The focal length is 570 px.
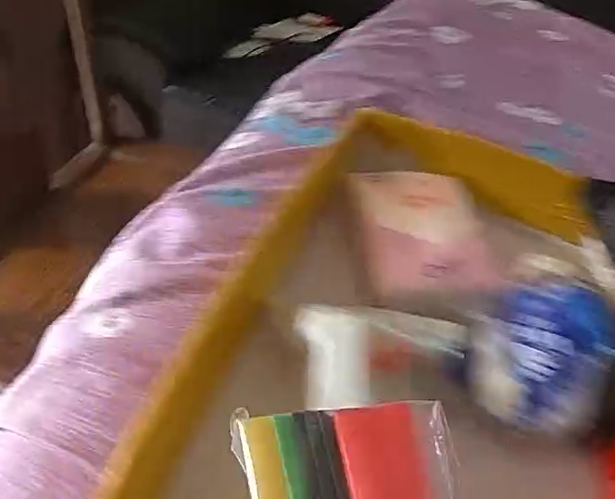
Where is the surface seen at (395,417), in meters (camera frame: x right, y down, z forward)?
(0.019, 0.037, 0.120)

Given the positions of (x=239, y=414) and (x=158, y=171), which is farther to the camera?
(x=158, y=171)

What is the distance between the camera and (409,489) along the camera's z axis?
0.109 meters

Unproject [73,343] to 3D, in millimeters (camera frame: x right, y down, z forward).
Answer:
(-91, 32, 206)

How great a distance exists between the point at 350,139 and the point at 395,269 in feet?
0.250

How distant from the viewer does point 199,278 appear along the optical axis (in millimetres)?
228

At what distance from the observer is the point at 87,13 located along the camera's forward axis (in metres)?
0.692

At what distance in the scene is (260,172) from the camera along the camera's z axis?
285 mm

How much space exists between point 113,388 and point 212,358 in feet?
0.138

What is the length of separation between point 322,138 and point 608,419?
0.674 ft

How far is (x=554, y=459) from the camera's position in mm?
182

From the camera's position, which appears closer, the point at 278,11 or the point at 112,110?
the point at 112,110

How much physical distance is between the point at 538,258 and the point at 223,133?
0.975m

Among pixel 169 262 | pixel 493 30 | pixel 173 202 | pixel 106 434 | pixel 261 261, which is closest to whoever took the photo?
pixel 106 434

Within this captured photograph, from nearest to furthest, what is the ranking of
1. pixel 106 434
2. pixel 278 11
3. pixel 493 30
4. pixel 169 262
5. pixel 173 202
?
1. pixel 106 434
2. pixel 169 262
3. pixel 173 202
4. pixel 493 30
5. pixel 278 11

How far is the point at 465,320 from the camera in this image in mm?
208

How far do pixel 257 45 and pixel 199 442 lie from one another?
49.49 inches

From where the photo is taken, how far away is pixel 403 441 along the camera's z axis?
11.6 centimetres

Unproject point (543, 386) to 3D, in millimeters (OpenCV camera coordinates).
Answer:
(80, 44, 177)

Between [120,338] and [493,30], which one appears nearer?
[120,338]

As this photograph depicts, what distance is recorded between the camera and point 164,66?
1.136 metres

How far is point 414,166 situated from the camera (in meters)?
0.273

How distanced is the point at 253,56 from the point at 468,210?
1105mm
